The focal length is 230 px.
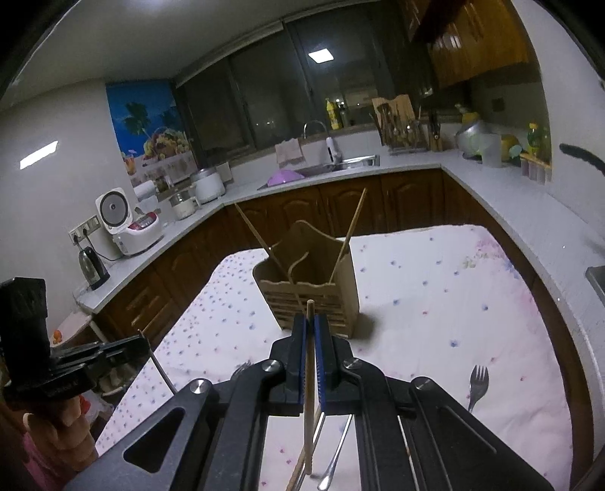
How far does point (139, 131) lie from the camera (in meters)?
1.449

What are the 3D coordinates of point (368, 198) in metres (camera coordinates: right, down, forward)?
(0.351, -0.347, 1.275)

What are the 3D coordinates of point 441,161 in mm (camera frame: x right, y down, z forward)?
(730, -533, 1038)

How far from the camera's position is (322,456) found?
20.9cm

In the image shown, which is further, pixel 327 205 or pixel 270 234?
pixel 270 234

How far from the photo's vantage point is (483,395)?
0.649 feet

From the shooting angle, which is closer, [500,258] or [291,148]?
[500,258]

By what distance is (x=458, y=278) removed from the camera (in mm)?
397

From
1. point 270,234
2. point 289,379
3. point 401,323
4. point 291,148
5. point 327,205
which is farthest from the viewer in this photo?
point 291,148

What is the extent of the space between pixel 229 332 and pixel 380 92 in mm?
1913

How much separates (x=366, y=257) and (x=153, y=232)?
1193 mm

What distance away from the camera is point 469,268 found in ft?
1.325

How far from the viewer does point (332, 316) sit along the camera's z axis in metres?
0.358

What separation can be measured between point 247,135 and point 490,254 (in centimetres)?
217.9

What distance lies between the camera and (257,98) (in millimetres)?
1743

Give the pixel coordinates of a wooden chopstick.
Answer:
(309, 396)

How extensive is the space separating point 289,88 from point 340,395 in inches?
86.40

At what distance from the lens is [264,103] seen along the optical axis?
5.772 feet
